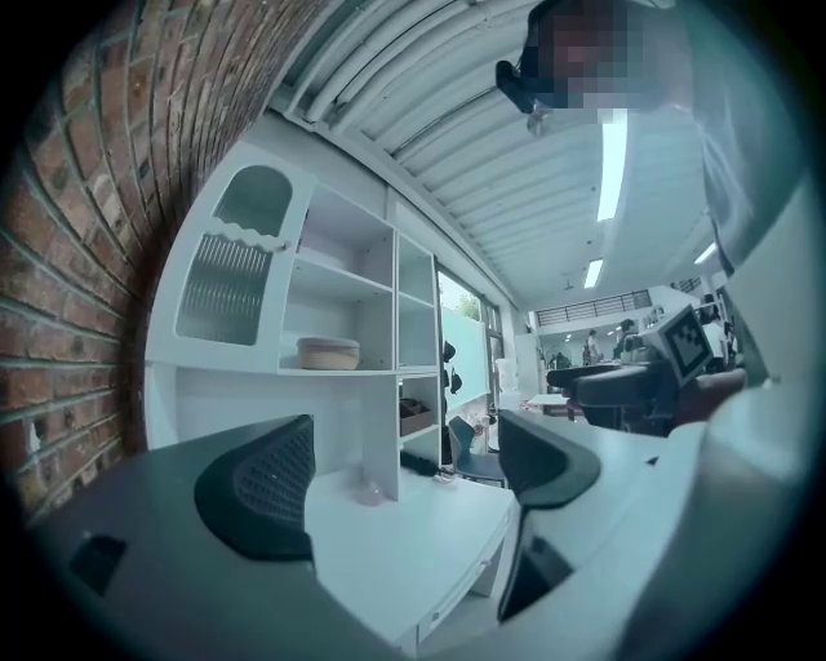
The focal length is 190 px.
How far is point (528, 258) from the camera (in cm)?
289.5
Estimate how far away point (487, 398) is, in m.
3.339
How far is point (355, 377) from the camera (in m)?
0.941
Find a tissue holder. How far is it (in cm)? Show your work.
Position in the image: (328, 354)
Edges: (297, 353), (359, 353)
Span in the image = 359 − 297 = 62 px
Physical span ≈ 20.0 cm
Distance from the camera = focal length × physical span / span in the image = 190 × 20.0 / 62 = 61.3 cm
